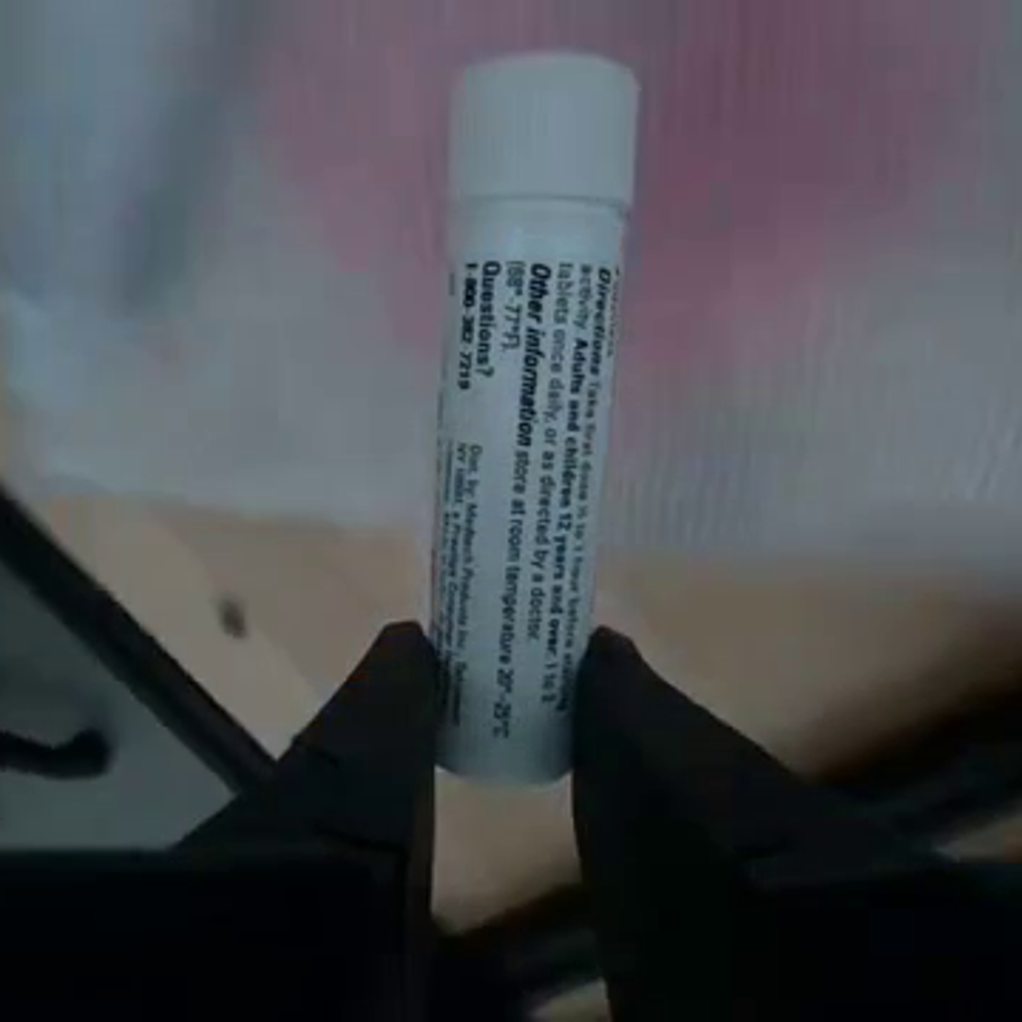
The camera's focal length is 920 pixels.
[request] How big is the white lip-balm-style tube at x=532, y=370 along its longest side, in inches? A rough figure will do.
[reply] About 3 in.
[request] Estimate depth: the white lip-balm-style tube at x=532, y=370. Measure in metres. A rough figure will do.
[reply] About 0.09 m.
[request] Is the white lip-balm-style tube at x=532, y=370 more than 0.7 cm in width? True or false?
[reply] True.
